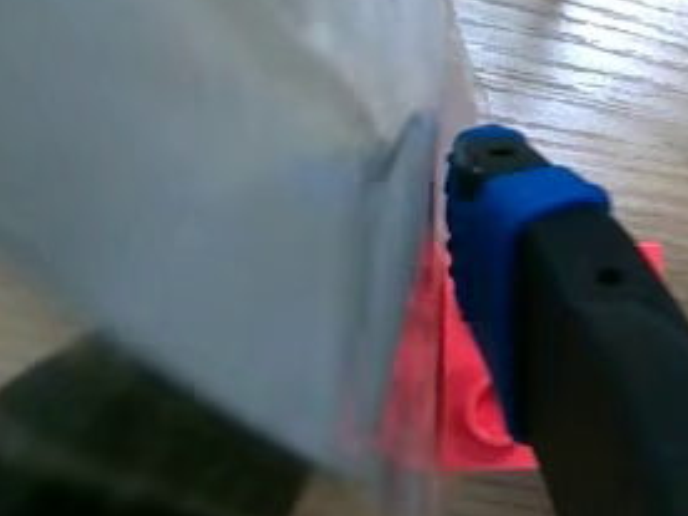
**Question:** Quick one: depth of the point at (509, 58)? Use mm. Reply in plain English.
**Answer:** The point at (509, 58) has a depth from the camera of 196 mm.

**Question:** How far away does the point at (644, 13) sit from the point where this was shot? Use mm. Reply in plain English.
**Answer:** The camera sees the point at (644, 13) at a depth of 198 mm.

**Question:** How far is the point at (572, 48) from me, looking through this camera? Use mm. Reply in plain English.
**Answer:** Seen from the camera, the point at (572, 48) lies at a depth of 197 mm.

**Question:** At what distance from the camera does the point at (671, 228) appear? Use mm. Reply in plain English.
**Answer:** The distance between the camera and the point at (671, 228) comes out to 189 mm.

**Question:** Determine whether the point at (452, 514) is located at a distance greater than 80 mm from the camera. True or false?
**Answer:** true

